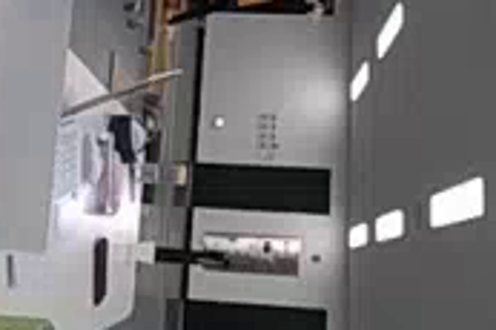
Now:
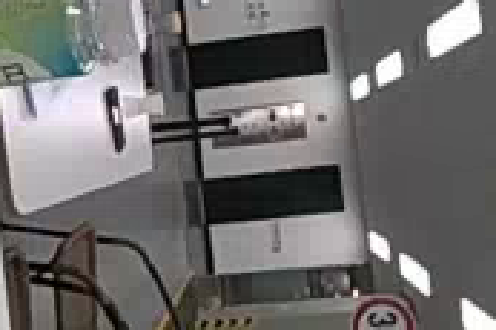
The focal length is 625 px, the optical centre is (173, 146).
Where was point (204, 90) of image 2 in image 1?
[203, 209]
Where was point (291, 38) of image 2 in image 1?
[297, 174]
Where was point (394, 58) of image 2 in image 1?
[395, 217]
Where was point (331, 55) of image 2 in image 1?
[334, 199]
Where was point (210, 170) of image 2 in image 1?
[196, 291]
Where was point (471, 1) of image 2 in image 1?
[476, 182]
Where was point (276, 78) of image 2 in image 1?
[277, 211]
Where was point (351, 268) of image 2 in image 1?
out of view
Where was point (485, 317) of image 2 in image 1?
out of view
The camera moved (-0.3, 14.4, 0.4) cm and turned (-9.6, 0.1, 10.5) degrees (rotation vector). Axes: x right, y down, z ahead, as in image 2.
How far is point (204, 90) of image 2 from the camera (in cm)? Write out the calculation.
Match in image 1: (203, 209)
Lens distortion: small
Without the rotation = (203, 209) rotated by (9.6, -0.1, -10.5) degrees = (203, 98)
Parallax in y = 98 - 90 = 8 px, too small to triangulate
Estimated depth ≈ 1096.3 cm
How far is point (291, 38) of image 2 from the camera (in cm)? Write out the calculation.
Match in image 1: (297, 174)
Lens distortion: small
Without the rotation = (297, 174) rotated by (9.6, -0.1, -10.5) degrees = (290, 46)
Parallax in y = 46 - 38 = 8 px, too small to triangulate
Estimated depth ≈ 1072.7 cm
